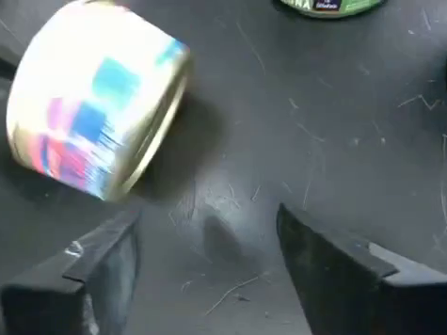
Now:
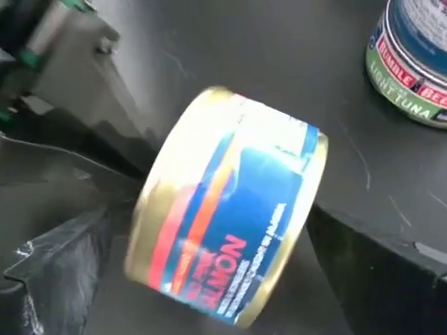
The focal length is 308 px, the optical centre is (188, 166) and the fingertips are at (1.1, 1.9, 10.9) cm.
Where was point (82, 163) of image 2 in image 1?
out of view
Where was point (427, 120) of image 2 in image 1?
[312, 12]
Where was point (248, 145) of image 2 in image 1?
[108, 55]
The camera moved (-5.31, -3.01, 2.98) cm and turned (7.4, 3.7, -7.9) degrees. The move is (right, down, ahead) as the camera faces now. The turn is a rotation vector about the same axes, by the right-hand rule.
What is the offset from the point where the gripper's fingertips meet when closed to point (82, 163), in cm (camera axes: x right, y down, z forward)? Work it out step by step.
Match in image 1: out of view, so can't triangulate
Depth by eye ~ 11.4 cm
Right of the camera = (x - centre x) * depth / focal length = (82 - 188) * 11.4 / 308 = -3.9 cm
Down from the camera = (y - centre y) * depth / focal length = (163 - 166) * 11.4 / 308 = -0.1 cm
From the fingertips = (right, down, depth) - fingertips = (-3.9, -0.1, 11.4) - (1.1, 1.9, 10.9) = (-5.0, -2.0, 0.5) cm
Is that point where the fingertips would close? no
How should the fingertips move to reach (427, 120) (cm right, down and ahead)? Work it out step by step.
Match in image 1: (312, 12)
Lens distortion: small
Corrected for the turn = (312, 12) rotated by (-7.4, -3.7, 7.9) degrees = (300, 77)
Parallax in x = 300 - 427 = -127 px
Pixels from centre = 300 - 188 = 112 px
Depth = (focal length * move right - pixels from centre * move ahead) / parallax = (308 * (-5.31) - 112 * 2.98) / (-127) = (-1635.48 - 333.76) / (-127) = -1969.24 / (-127) = 15.5 cm
Right of the camera ~ 12.2 cm
Down from the camera ~ -2.3 cm
From the fingertips = (right, down, depth) - fingertips = (12.2, -2.3, 15.5) - (1.1, 1.9, 10.9) = (11.1, -4.2, 4.6) cm
Is that point where the fingertips would close? no
